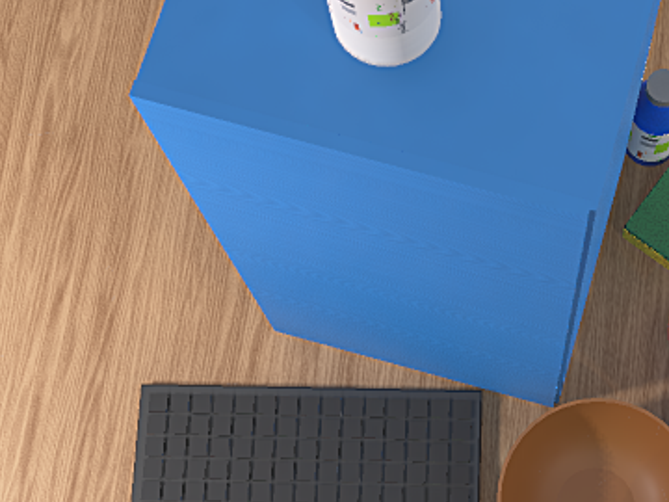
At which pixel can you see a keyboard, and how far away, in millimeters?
(307,463), 1434 millimeters

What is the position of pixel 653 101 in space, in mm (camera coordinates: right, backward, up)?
(268, -1360, 126)

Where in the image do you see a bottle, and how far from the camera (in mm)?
(656, 119), 1382 mm

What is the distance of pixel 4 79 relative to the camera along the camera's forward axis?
1574 mm

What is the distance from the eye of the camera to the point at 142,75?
90.7 centimetres

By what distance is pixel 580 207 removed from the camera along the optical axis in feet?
2.832

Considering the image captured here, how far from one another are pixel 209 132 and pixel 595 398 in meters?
0.567

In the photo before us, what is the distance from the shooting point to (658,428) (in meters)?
1.374

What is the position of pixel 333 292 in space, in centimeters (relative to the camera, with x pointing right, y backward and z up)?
(0.0, -124.7, -3.2)

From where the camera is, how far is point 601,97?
879 mm

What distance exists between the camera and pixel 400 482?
1.422 meters

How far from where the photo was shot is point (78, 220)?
1.530 metres

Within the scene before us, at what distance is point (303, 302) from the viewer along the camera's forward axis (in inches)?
51.84

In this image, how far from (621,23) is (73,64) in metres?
0.795
